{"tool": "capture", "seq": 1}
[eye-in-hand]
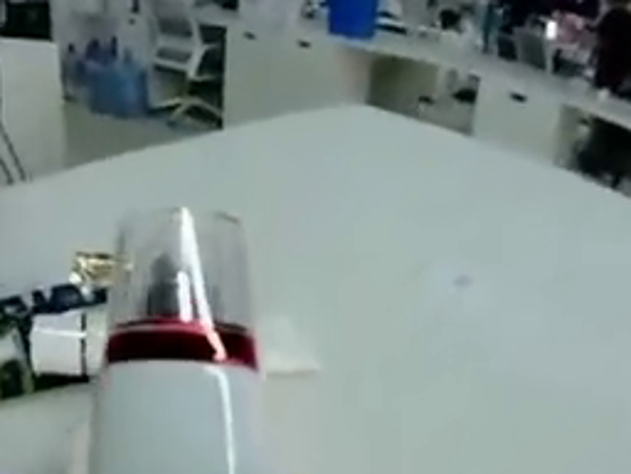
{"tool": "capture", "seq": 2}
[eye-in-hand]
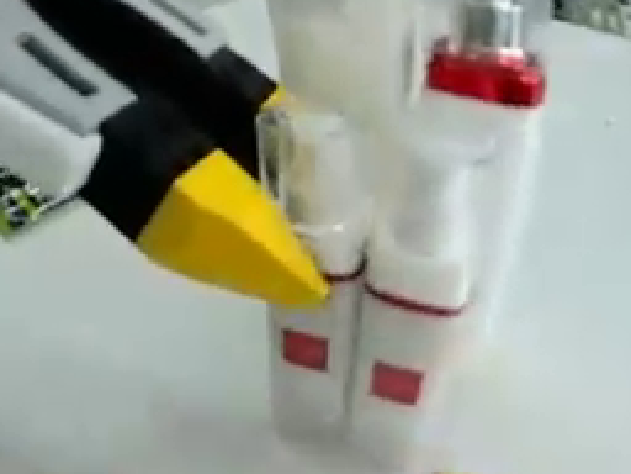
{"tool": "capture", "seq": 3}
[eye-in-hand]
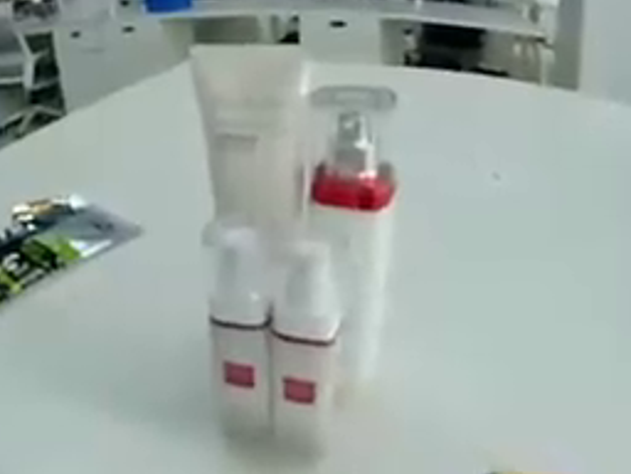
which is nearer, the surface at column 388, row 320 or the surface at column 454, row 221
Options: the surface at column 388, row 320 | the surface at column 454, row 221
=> the surface at column 388, row 320
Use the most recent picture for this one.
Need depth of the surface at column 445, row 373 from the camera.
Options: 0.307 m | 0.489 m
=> 0.307 m
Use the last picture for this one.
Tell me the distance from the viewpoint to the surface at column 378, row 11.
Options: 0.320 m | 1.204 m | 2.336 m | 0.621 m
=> 2.336 m
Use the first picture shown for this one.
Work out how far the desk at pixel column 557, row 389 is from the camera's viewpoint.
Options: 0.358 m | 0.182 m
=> 0.358 m
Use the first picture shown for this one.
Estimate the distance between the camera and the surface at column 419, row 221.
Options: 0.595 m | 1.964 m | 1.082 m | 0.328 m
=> 0.595 m
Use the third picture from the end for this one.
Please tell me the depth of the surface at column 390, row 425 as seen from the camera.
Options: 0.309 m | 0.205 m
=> 0.309 m
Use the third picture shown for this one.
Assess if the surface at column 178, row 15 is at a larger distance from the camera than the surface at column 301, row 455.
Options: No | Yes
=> Yes
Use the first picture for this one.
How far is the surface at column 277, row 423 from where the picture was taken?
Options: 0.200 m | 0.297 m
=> 0.297 m
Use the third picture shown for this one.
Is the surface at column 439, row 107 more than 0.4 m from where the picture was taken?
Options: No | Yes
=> Yes
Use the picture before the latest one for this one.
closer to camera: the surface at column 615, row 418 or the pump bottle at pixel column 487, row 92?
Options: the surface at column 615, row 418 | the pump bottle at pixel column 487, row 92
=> the pump bottle at pixel column 487, row 92
